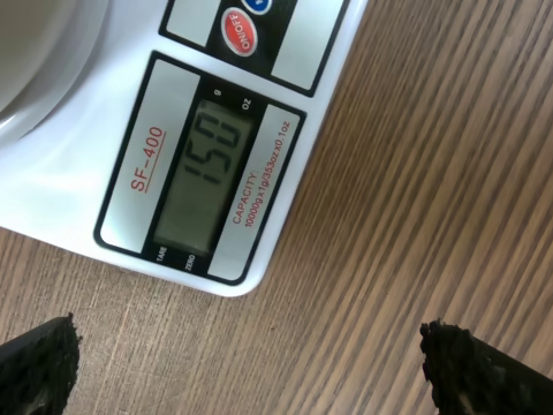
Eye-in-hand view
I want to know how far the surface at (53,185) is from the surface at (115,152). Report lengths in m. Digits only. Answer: 0.023
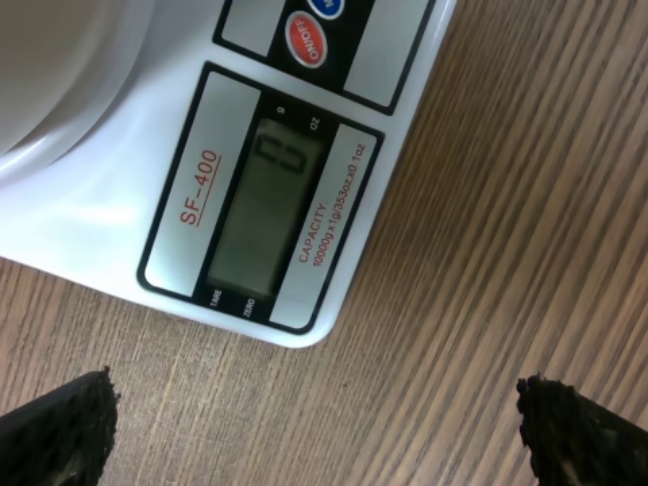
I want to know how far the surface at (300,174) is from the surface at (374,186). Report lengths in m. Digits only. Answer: 0.023
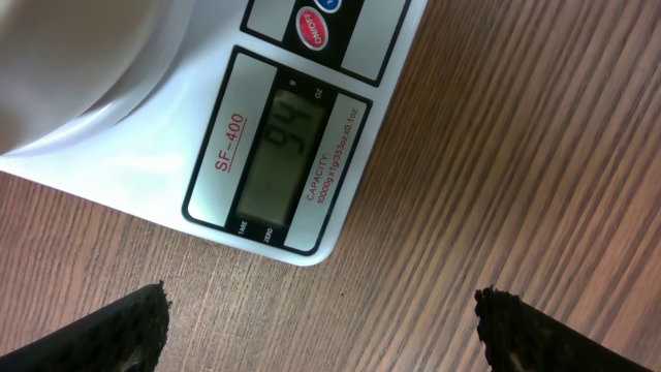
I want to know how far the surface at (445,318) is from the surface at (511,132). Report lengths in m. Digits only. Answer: 0.093
